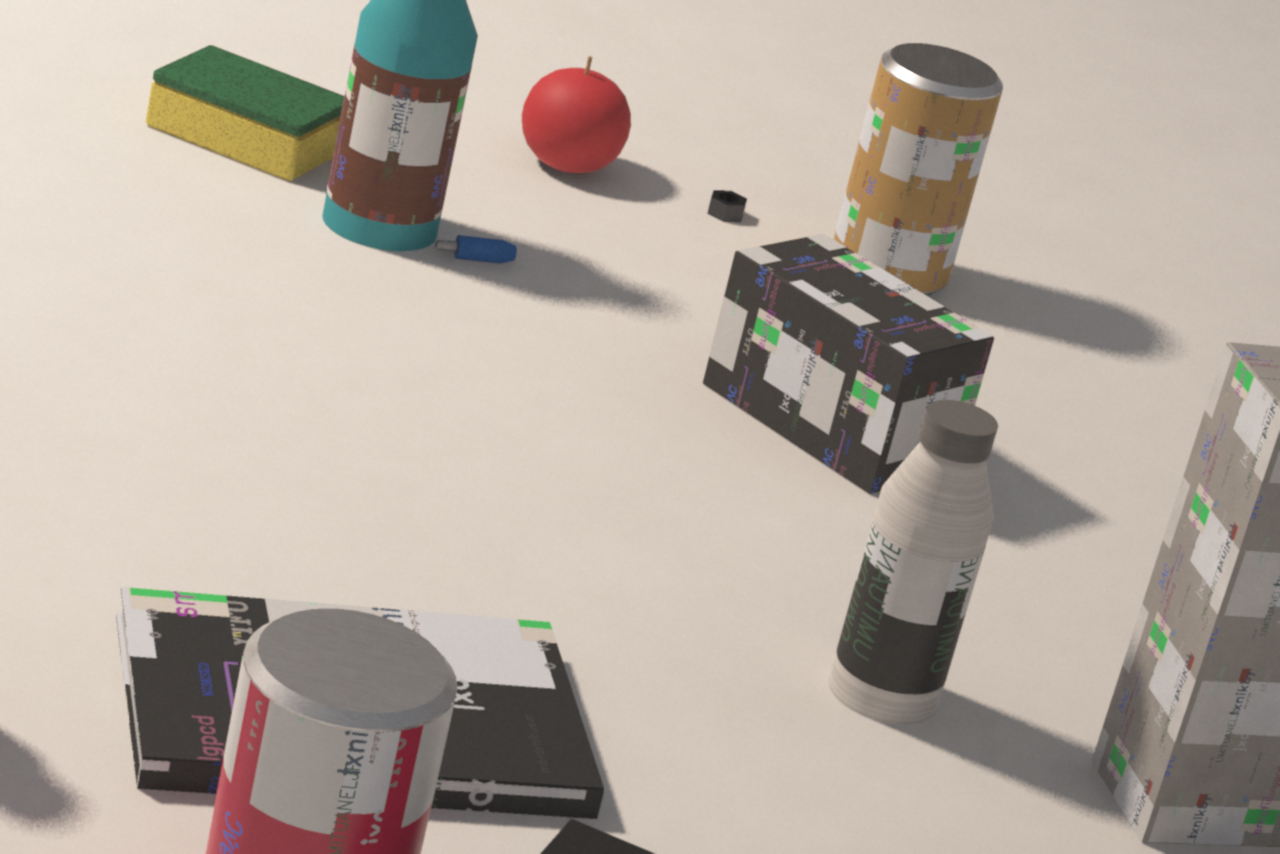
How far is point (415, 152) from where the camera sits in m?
1.722

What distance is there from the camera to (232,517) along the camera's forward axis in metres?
1.470

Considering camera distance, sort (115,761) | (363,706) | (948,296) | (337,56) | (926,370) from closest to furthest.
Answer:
(363,706) → (115,761) → (926,370) → (948,296) → (337,56)

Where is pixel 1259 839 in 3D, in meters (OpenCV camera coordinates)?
(0.253, 0.169, 1.407)

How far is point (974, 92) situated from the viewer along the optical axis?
1782 mm

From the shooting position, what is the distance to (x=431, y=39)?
66.81 inches

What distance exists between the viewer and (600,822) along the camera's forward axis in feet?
4.335

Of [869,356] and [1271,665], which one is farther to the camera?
[869,356]

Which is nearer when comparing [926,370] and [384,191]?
[926,370]

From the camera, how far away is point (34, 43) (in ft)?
6.193

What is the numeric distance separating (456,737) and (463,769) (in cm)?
2.2

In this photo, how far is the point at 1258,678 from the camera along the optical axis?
1.365 m

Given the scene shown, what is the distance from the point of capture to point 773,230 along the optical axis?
73.87 inches

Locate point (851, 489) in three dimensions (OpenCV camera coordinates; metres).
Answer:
(0.099, 0.029, 1.619)

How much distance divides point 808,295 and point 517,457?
0.163 meters

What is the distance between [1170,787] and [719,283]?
50.1 centimetres

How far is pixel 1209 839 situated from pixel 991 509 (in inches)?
6.32
